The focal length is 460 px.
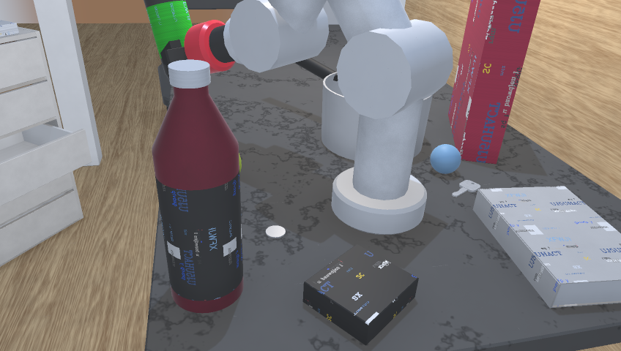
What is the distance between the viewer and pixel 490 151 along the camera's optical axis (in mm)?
699

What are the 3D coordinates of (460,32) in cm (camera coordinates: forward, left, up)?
(128.4, -41.7, 39.7)

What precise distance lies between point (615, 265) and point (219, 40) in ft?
1.752

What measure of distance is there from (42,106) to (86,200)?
1.551ft

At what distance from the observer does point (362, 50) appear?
458 millimetres

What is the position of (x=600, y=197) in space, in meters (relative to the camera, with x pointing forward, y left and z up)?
(0.635, -0.397, -0.030)

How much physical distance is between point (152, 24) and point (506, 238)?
57.1cm

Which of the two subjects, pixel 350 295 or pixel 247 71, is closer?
pixel 350 295

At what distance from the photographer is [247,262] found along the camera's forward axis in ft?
1.590

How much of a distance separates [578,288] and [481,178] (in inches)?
9.87

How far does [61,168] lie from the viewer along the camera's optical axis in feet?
4.503

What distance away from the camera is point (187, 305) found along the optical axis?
0.418 meters

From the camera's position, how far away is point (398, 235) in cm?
53.8

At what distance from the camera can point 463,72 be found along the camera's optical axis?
768 millimetres

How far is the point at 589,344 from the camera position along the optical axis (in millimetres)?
436

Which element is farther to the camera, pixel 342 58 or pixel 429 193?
pixel 429 193

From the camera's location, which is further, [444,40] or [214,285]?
[444,40]
